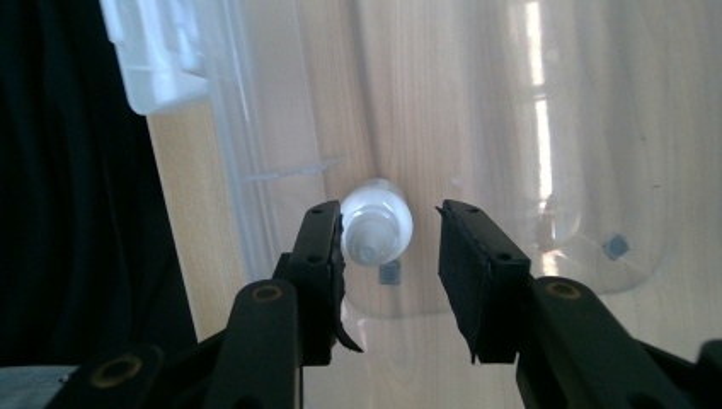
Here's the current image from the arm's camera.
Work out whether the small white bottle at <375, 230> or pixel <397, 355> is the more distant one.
Pixel <397, 355>.

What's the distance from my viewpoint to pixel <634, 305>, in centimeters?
Approximately 19.9cm.

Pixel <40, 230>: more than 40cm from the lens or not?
Nope.

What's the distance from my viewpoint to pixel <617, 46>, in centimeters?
Approximately 17.6cm.

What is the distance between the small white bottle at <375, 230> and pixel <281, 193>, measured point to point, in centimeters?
Approximately 8.6cm.

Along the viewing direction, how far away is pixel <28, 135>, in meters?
Approximately 0.190m.

